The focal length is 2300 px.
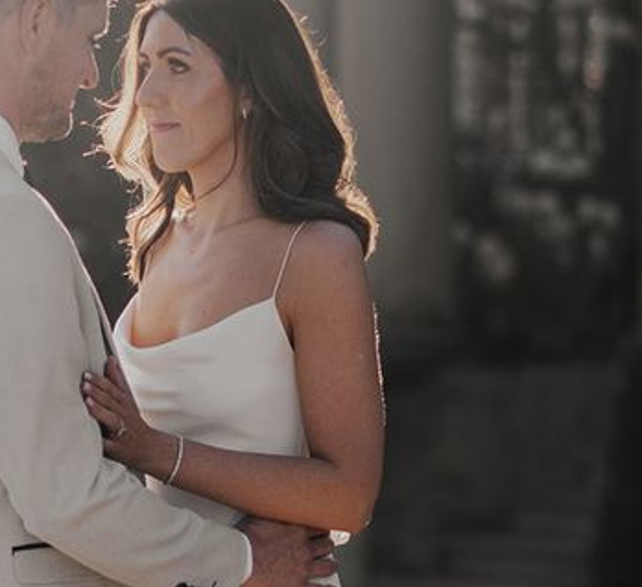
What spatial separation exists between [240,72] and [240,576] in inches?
30.6

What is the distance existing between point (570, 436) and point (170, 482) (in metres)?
8.76

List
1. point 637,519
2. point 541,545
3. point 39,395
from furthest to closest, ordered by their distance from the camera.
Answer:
point 541,545 > point 637,519 > point 39,395

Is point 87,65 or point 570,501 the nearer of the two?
point 87,65

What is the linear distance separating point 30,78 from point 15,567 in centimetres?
65

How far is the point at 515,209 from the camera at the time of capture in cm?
1337

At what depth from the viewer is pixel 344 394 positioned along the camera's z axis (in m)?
3.33

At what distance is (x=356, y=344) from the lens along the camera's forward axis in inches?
131

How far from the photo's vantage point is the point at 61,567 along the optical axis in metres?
3.04

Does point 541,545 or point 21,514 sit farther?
point 541,545

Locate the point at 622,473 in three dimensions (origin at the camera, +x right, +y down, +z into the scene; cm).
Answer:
(119, 71, 915)

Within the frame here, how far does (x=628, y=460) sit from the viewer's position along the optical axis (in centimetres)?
914

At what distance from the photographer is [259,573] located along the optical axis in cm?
324

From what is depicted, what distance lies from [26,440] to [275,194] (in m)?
0.71

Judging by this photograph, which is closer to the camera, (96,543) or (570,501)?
(96,543)

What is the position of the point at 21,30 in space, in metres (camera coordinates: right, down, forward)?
(-0.40, -0.35, 3.06)

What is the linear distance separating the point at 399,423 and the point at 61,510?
28.9ft

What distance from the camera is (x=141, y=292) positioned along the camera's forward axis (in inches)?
144

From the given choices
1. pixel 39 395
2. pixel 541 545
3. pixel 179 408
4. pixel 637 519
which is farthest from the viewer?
pixel 541 545

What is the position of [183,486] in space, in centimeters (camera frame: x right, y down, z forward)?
(-19, 27, 324)

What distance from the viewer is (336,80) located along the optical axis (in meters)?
12.0

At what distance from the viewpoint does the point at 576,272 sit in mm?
13513

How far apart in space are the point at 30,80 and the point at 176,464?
1.87ft
